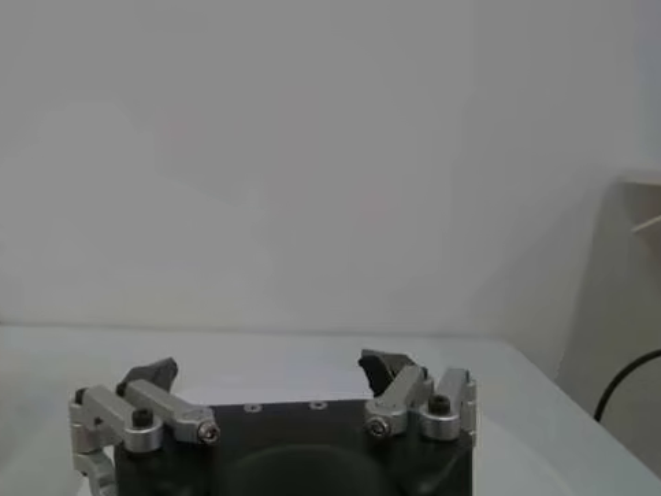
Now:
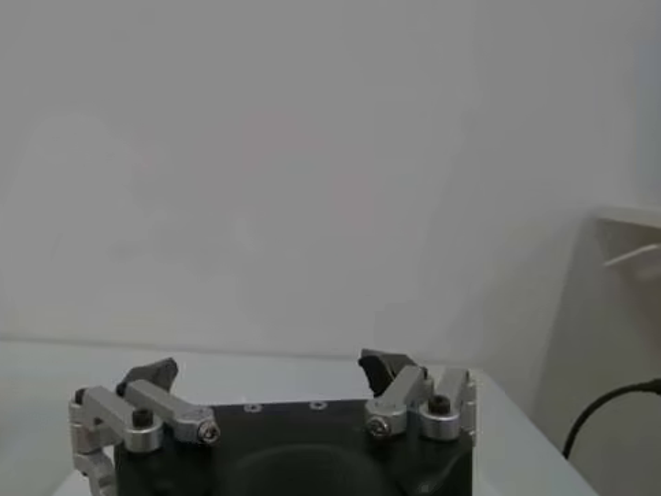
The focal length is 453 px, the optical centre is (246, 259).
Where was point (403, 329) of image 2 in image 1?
[424, 303]
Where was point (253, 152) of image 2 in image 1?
[269, 128]
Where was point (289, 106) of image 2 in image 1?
[305, 79]
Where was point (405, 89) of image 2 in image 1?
[423, 57]
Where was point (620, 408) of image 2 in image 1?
[649, 376]
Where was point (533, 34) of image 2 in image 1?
out of view
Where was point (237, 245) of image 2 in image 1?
[255, 223]
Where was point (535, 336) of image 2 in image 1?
[560, 306]
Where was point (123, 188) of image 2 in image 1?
[139, 169]
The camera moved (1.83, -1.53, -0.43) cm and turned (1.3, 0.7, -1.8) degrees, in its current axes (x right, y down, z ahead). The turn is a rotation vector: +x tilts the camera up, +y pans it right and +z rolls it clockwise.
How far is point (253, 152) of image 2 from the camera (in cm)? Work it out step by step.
In image 1: (269, 128)
Lens distortion: small
With the camera's turn undone = (269, 128) rotated by (-1.3, -0.7, 1.8) degrees = (267, 140)
Disparity in x = 267 − 253 = 14 px
Pixels from centre = 267 − 246 = 21 px
Depth = (focal length × move right − pixels from centre × move ahead) / disparity = (453 × 1.83 − 21 × (-0.43)) / 14 = (828.99 − (-9.03)) / 14 = 838.02 / 14 = 59.9 cm
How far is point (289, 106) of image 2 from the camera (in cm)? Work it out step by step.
In image 1: (305, 79)
Lens distortion: small
With the camera's turn undone = (305, 79) rotated by (-1.3, -0.7, 1.8) degrees = (304, 93)
Disparity in x = 304 − 289 = 15 px
Pixels from centre = 304 − 246 = 58 px
Depth = (focal length × move right − pixels from centre × move ahead) / disparity = (453 × 1.83 − 58 × (-0.43)) / 15 = (828.99 − (-24.94)) / 15 = 853.93 / 15 = 56.9 cm
